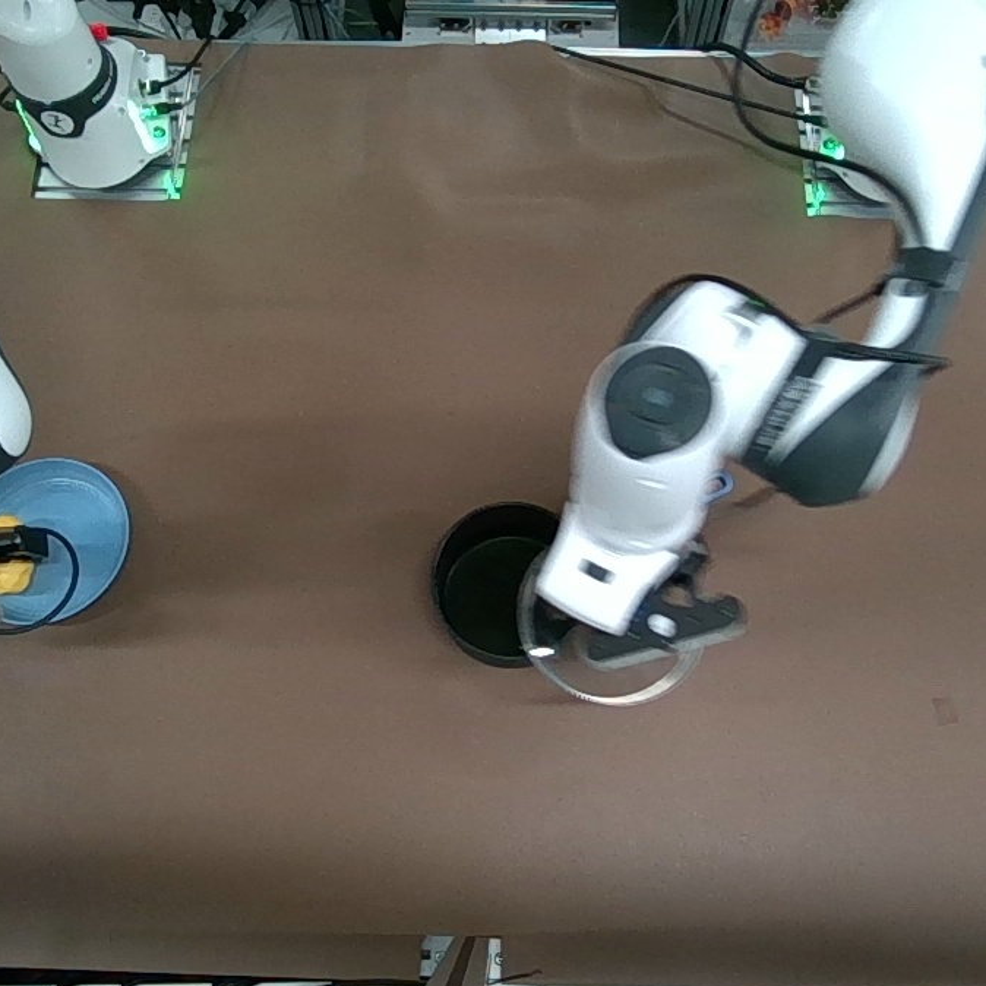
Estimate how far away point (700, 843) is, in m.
0.997
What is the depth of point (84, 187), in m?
1.260
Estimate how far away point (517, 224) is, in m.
1.228
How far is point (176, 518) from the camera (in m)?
1.112
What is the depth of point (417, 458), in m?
1.137
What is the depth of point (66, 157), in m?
1.219
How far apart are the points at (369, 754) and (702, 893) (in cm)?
37.5
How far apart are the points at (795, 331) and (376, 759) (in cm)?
65.0
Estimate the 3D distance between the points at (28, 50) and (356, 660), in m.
0.768
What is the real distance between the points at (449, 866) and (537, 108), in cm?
96.3
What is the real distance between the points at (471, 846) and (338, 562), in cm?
34.6
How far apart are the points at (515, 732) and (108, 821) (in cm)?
43.8
